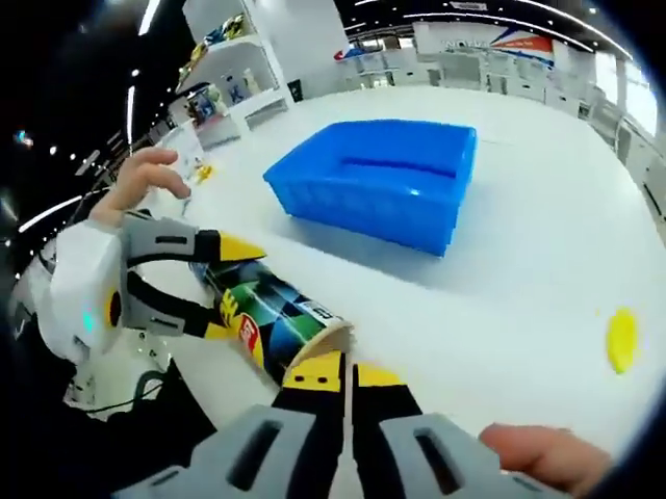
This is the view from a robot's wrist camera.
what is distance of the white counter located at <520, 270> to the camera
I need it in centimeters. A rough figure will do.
16 centimetres
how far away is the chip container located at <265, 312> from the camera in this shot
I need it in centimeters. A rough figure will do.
13 centimetres
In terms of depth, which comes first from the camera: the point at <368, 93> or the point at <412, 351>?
The point at <412, 351>
